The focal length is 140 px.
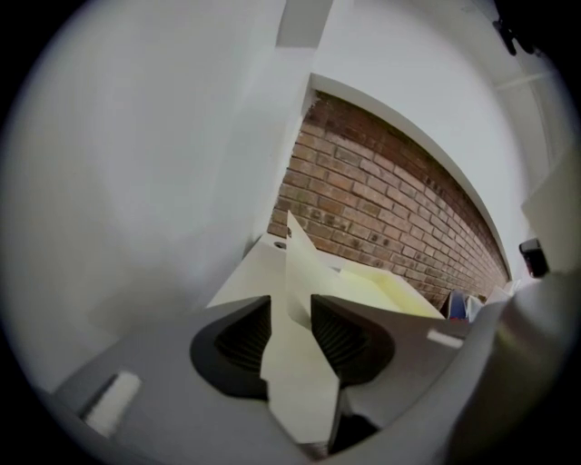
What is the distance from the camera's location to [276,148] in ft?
1.283

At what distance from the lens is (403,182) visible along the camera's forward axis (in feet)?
1.795

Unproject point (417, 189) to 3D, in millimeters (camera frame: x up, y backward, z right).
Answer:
(211, -551, 655)

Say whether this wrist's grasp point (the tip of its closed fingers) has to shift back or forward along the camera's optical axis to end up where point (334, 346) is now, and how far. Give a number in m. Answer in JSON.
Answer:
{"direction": "back", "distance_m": 0.041}

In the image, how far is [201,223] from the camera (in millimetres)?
209

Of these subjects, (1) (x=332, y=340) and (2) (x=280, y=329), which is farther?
(2) (x=280, y=329)

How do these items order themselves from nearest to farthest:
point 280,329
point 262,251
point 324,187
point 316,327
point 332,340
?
point 332,340
point 316,327
point 280,329
point 262,251
point 324,187

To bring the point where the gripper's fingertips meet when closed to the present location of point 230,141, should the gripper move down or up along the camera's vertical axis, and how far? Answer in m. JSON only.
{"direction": "up", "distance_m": 0.207}

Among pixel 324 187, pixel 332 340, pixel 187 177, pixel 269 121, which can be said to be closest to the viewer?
pixel 332 340

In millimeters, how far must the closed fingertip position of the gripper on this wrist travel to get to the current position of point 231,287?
196

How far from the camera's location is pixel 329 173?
0.552 m

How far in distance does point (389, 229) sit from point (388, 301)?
375mm

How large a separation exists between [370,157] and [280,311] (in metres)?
0.683

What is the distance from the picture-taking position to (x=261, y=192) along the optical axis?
41.6 cm

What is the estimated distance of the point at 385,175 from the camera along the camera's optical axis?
54.5 centimetres

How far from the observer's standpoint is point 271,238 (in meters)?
0.575

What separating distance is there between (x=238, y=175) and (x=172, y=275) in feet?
0.737

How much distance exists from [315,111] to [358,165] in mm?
311

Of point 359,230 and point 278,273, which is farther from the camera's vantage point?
point 359,230

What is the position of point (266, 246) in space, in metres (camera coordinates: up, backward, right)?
(-0.062, -0.479, -0.094)

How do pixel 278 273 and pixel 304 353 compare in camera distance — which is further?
pixel 278 273

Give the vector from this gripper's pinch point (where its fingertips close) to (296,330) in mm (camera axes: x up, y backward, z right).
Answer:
(-118, -89, -2)

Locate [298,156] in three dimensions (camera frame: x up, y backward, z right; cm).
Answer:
(31.0, -53.8, 2.4)

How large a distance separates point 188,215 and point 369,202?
0.663 m

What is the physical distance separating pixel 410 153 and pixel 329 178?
47.4 centimetres

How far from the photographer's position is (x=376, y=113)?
42.0 centimetres

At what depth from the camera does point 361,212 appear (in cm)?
58.8
